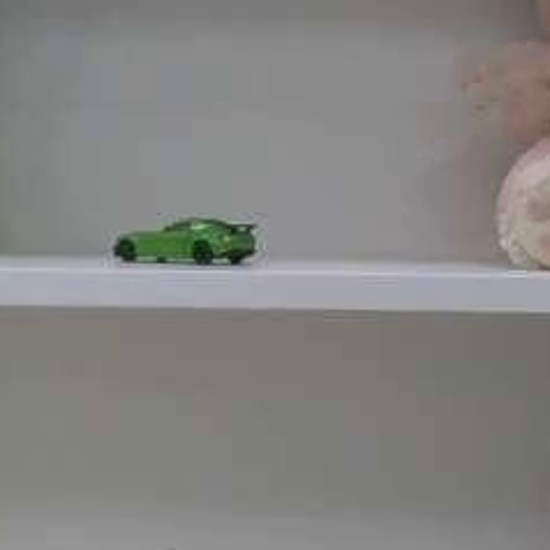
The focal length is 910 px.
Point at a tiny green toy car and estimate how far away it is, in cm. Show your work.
Location: (195, 239)
Endpoints: (119, 238), (255, 243)
Span in pixels = √((255 − 119)² + (243 − 238)²) = 136 px
True span ≈ 7.8 cm
Depth = focal length × true span ÷ span in pixels = 910 × 7.8 ÷ 136 = 52.2 cm
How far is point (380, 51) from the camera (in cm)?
64.4
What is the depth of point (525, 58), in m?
0.55
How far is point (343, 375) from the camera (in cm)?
68.5
